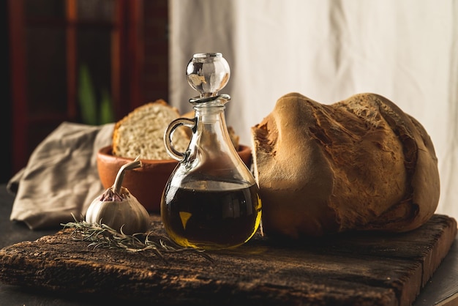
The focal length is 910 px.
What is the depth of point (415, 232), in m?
0.860
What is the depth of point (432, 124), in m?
1.184
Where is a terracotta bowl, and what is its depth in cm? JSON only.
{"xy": [145, 176], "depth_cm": 92.2}
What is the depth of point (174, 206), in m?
0.791
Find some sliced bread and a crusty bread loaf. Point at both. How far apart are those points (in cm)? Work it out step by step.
Sliced bread: at (147, 132), depth ≈ 99.5 cm
Crusty bread loaf: at (344, 168), depth ≈ 83.2 cm
Offset across the image ≈ 19.8 cm
Depth offset = 99.5 − 83.2 = 16.3 cm
Distance = √(offset across the image² + depth offset²) = √(19.8² + 16.3²) = 25.6 cm
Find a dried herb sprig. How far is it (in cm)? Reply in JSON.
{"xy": [125, 239], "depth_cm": 80.6}
